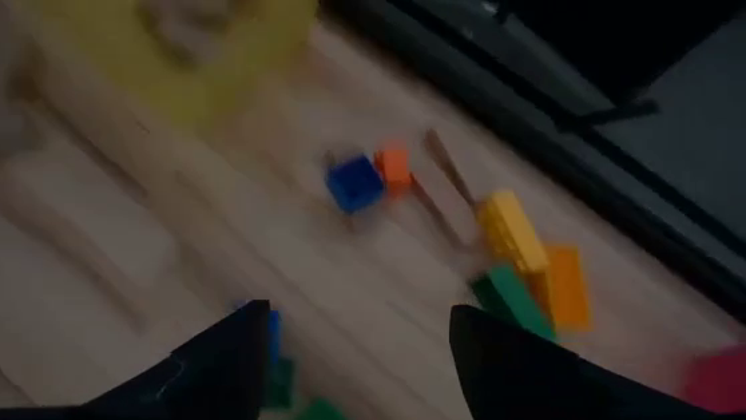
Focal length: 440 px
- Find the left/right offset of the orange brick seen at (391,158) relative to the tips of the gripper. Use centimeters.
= right: 3.8
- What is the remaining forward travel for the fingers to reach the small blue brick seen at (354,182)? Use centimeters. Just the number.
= 21.3
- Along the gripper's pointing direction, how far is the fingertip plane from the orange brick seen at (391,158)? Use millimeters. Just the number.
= 235
